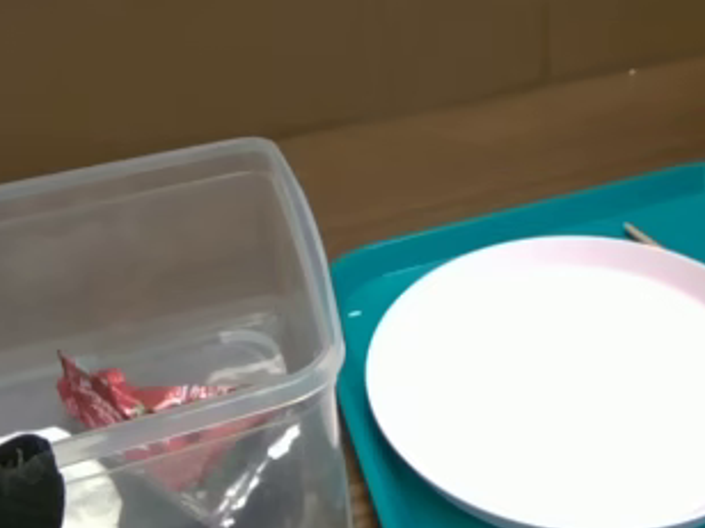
depth reading for the surface at (28, 293): 14.8 inches
the surface at (431, 517) depth from viewpoint: 11.6 inches
range to the surface at (422, 136): 23.2 inches
depth reading for the surface at (568, 101): 24.0 inches
the surface at (122, 490) distance from viewpoint: 10.5 inches
point-to-point distance the surface at (461, 456)–the surface at (568, 101): 15.6 inches
Euclidean distance the surface at (431, 517) to the surface at (28, 293): 8.7 inches
